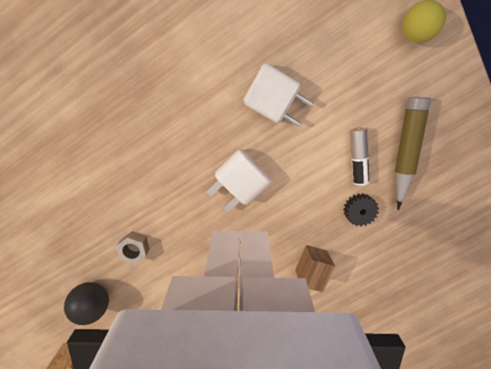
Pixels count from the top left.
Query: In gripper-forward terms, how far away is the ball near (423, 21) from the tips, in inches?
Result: roughly 4.3 in
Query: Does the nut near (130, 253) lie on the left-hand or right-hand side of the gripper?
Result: left
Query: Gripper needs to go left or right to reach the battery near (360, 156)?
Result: right
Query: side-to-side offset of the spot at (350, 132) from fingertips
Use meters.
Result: 0.096 m to the right
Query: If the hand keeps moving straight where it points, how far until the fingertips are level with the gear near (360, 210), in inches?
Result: roughly 5.1 in
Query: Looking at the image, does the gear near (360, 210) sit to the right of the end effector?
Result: yes
